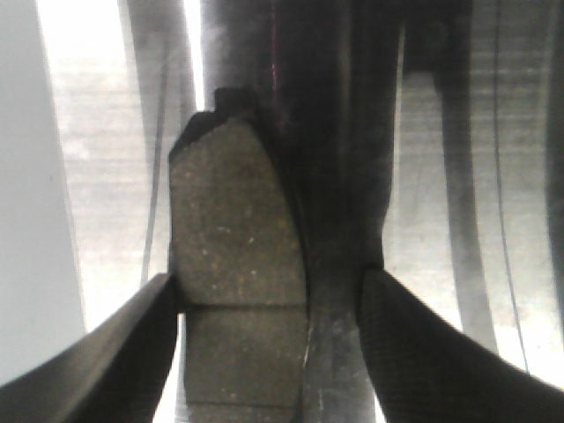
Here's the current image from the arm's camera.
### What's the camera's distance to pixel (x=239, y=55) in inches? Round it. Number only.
4

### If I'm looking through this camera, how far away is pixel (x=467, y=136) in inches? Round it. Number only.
5

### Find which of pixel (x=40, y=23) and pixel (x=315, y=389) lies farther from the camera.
pixel (x=315, y=389)

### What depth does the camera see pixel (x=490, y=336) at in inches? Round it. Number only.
5

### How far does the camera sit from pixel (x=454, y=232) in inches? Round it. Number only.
5

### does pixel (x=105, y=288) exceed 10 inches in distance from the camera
No

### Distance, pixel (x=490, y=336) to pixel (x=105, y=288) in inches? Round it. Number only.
5

